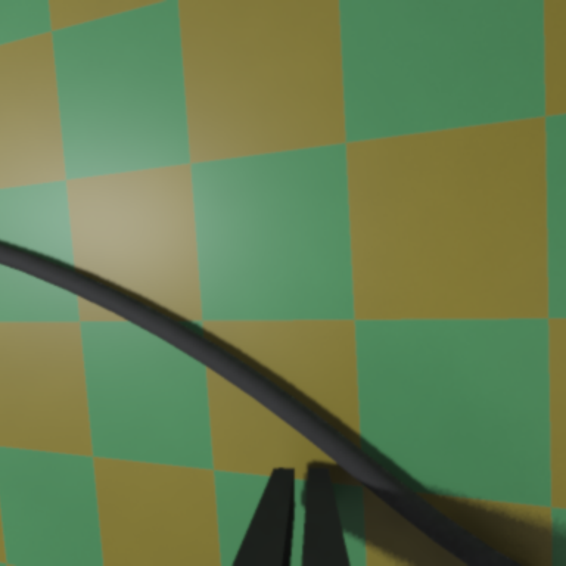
Give me the depth of point (319, 81). (in cm) Number only. 8.3
how far r the fingers from point (162, 400)
(in cm) Number only. 3.9
Quick one: lateral offset from the jaws to point (319, 81)? (in cm) Number only. Positive means right. 0.3
In the wrist image, what vertical offset does point (319, 81) have from the end effector's pointing axis? (in cm) Number only. Positive means up. 8.3
